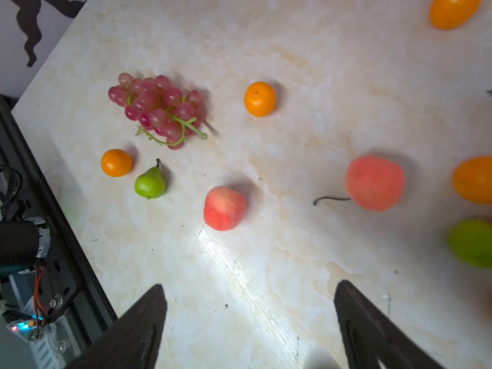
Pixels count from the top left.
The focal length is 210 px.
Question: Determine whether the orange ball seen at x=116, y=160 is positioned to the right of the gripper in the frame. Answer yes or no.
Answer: No

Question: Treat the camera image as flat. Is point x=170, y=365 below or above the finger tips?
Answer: Below

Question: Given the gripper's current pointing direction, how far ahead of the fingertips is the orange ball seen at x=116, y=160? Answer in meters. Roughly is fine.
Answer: 0.17 meters

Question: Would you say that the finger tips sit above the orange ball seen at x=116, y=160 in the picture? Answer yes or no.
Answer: No

